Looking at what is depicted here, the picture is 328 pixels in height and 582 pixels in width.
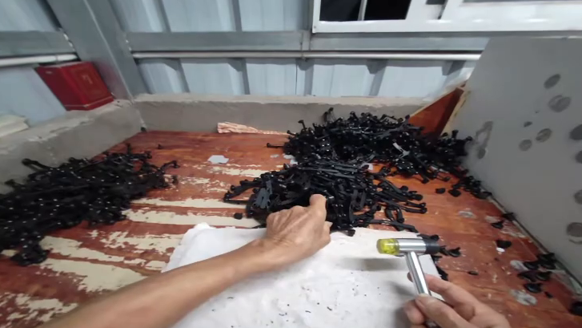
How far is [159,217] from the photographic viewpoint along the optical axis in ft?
1.37

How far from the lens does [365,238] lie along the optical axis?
341mm

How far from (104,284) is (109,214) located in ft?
0.55

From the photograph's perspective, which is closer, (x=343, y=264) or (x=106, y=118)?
(x=343, y=264)

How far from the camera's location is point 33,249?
12.73 inches

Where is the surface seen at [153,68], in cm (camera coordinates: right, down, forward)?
(-44.0, -39.3, 89.2)

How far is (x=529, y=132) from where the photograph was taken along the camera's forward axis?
0.45 metres

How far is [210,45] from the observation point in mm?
830

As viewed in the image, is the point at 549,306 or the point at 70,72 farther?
the point at 70,72

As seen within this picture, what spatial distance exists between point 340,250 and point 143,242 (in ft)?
0.99

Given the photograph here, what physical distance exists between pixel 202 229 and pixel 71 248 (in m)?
0.20

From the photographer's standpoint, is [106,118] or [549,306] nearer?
[549,306]

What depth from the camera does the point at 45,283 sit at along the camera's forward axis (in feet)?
0.92

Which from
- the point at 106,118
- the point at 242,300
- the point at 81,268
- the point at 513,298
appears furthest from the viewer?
the point at 106,118

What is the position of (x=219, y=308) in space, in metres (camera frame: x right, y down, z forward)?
(-0.078, 0.208, 0.233)

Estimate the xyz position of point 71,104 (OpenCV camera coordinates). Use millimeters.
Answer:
(-603, -209, 727)

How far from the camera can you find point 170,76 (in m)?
0.91

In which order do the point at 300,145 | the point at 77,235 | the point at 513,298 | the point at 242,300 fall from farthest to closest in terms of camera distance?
1. the point at 300,145
2. the point at 77,235
3. the point at 513,298
4. the point at 242,300

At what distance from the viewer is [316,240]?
26.7cm

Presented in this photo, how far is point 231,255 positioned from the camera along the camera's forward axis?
0.748 ft

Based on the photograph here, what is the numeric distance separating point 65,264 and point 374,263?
0.43m

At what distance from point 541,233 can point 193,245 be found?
517 mm

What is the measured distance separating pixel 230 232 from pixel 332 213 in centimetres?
15.6
